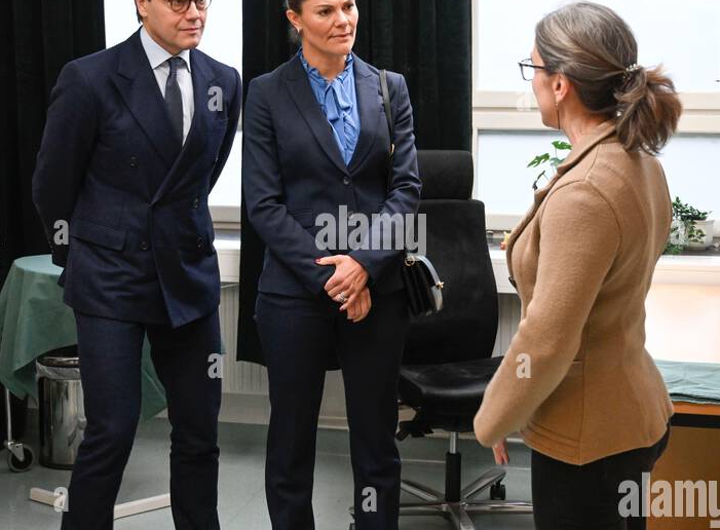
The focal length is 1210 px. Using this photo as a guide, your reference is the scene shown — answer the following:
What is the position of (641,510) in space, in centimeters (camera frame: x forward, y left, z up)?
(208, -49, -42)

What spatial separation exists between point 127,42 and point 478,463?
2111 millimetres

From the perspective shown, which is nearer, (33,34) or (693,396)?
(693,396)

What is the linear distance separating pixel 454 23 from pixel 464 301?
3.26 feet

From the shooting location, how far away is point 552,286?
6.10 feet

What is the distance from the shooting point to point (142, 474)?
4.22 metres

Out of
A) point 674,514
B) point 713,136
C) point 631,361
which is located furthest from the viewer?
point 713,136

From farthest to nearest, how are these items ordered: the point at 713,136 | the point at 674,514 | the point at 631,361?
the point at 713,136, the point at 674,514, the point at 631,361

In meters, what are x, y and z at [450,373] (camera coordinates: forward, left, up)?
(3.64, -0.27, -0.33)

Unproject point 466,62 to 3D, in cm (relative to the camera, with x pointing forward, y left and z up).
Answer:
(417, -37, 70)

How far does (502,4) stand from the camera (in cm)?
437

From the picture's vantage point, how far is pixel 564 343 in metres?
1.86

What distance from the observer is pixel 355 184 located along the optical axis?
2.84m

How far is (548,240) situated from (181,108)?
51.1 inches

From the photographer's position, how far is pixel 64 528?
2.91m

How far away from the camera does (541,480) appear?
199 centimetres

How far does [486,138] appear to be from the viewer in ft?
14.7

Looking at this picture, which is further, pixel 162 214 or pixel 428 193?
pixel 428 193

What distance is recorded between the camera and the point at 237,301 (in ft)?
14.9

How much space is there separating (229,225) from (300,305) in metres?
2.00

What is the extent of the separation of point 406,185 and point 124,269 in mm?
703

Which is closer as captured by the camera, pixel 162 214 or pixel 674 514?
pixel 162 214

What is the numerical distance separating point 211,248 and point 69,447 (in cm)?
157
